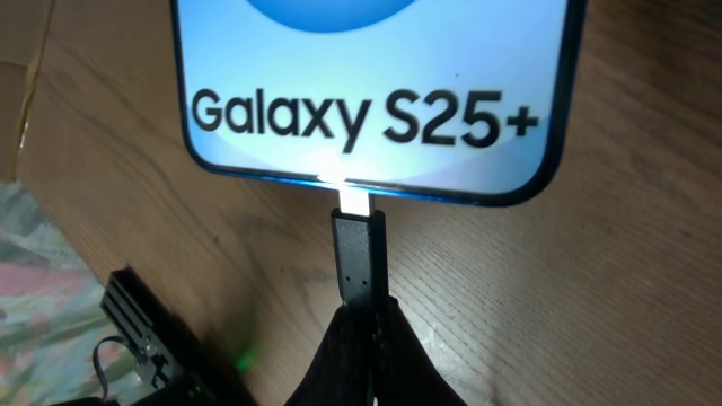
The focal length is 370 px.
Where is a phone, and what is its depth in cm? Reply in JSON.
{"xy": [397, 97], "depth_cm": 5.9}
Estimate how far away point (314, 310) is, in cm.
34.7
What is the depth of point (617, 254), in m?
0.23
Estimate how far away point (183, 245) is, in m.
0.43
